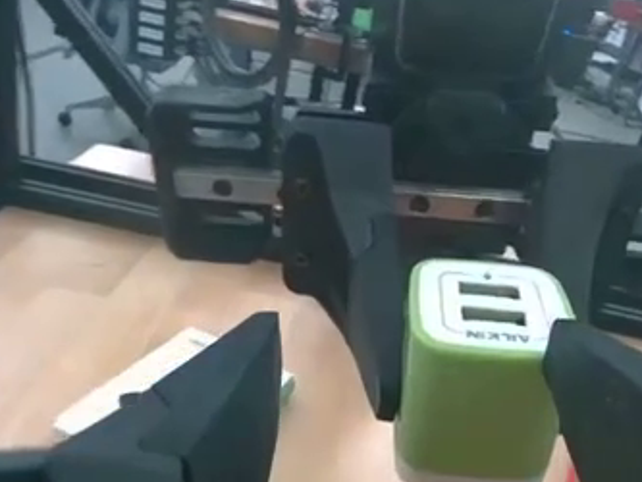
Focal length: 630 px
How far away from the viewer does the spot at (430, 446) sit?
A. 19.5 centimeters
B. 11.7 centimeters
B. 11.7 centimeters
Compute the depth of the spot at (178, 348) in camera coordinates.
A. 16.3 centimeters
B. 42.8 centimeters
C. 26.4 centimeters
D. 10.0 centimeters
B. 42.8 centimeters
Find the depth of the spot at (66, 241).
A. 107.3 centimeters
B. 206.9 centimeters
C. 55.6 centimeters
C. 55.6 centimeters
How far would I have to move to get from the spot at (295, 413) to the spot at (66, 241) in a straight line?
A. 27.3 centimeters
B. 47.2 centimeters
A. 27.3 centimeters
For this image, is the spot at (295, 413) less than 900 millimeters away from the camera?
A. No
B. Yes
B. Yes
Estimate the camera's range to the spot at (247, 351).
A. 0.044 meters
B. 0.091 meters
B. 0.091 meters
